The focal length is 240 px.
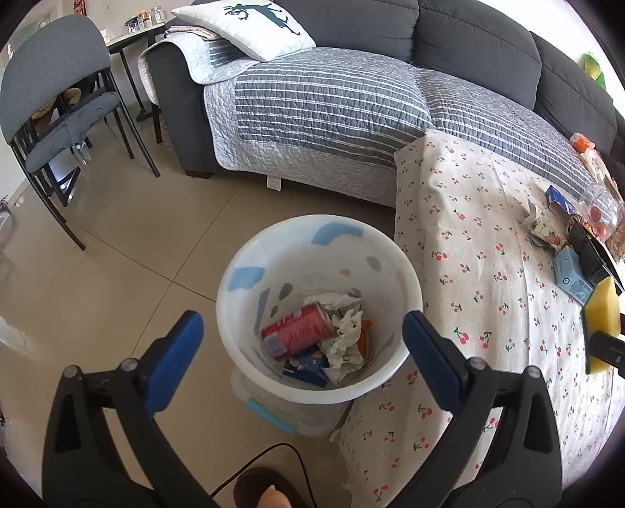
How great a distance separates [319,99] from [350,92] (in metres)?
0.067

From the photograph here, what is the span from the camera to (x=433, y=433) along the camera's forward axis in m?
0.116

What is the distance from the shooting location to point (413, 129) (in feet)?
1.309

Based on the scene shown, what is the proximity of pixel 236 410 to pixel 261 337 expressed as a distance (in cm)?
24.1

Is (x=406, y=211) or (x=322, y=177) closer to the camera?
(x=406, y=211)

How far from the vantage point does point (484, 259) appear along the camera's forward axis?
0.675 feet

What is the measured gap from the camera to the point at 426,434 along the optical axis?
0.390ft

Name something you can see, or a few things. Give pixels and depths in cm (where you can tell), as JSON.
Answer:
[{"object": "red can", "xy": [298, 330], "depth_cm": 30.1}, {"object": "striped cover", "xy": [324, 105], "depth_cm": 43.8}, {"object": "blue carton", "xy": [307, 367], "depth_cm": 30.1}, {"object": "grey chair", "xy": [52, 64]}, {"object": "clear lidded box", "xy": [281, 418]}, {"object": "white trash bin", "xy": [406, 273], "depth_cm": 20.9}]

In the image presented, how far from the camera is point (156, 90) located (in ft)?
1.734

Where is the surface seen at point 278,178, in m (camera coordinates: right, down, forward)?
(-0.067, -0.187, 0.646)

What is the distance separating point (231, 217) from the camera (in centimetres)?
68.3

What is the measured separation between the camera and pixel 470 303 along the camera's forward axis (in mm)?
181

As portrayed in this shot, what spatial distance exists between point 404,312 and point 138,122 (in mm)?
2034

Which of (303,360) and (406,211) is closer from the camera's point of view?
(303,360)

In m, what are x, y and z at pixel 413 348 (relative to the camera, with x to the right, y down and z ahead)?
(0.048, 0.045, 0.090)

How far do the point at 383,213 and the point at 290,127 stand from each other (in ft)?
1.178

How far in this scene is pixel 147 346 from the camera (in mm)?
455

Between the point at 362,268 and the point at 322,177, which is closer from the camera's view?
the point at 362,268
